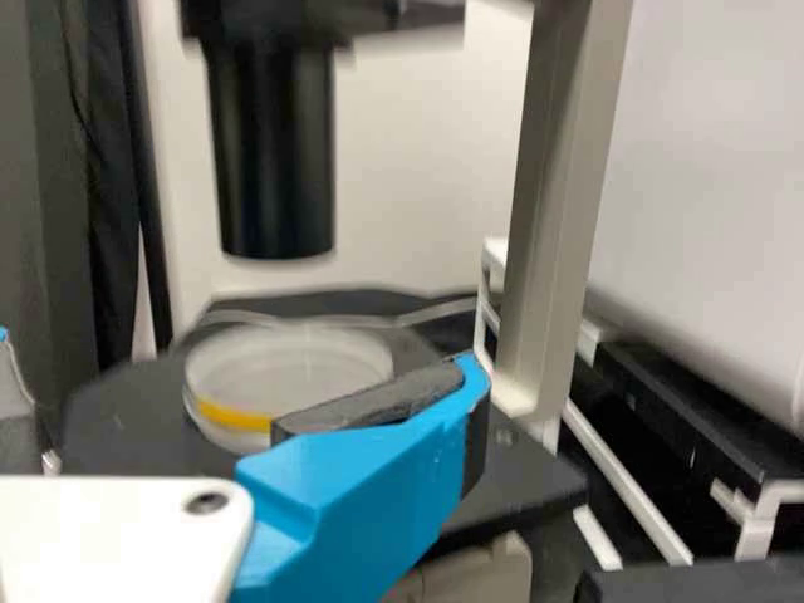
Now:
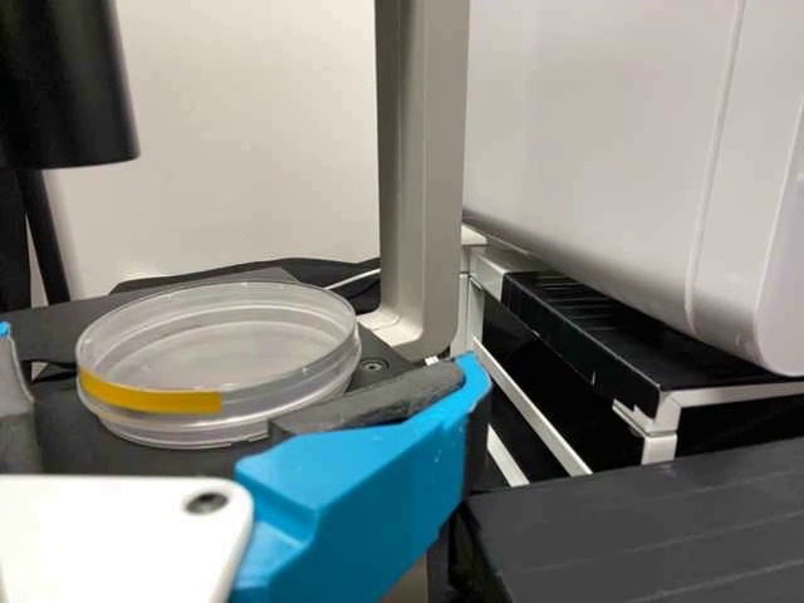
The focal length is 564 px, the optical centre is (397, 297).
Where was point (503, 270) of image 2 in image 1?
[596, 338]
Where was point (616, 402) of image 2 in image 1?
[714, 487]
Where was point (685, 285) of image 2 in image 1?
[794, 386]
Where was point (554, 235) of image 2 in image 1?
[659, 315]
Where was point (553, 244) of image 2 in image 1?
[657, 323]
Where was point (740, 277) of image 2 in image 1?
out of view
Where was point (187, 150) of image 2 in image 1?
hidden
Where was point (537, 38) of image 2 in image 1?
[657, 128]
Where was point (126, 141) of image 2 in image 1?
[326, 229]
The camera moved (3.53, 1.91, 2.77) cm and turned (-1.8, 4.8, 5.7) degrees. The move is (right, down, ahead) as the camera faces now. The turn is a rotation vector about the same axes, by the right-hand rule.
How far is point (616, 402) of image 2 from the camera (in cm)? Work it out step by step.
Same point in image 1: (714, 487)
Lens distortion: small
With the camera's turn undone = (714, 487) rotated by (1.8, -4.8, -5.7) degrees = (667, 432)
Disparity in x = 667 − 616 = 51 px
Pixels from centre = 667 − 397 = 270 px
Depth = (focal length × move right − pixels from centre × move ahead) / disparity = (564 × 3.53 − 270 × 2.77) / 51 = (1990.92 − 747.9) / 51 = 1243.02 / 51 = 24.4 cm
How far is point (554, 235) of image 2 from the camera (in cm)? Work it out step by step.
Same point in image 1: (659, 315)
Lens distortion: small
With the camera's turn undone = (659, 315) rotated by (1.8, -4.8, -5.7) degrees = (603, 274)
Disparity in x = 603 − 554 = 49 px
Pixels from centre = 603 − 397 = 206 px
Depth = (focal length × move right − pixels from centre × move ahead) / disparity = (564 × 3.53 − 206 × 2.77) / 49 = (1990.92 − 570.62) / 49 = 1420.3 / 49 = 29.0 cm
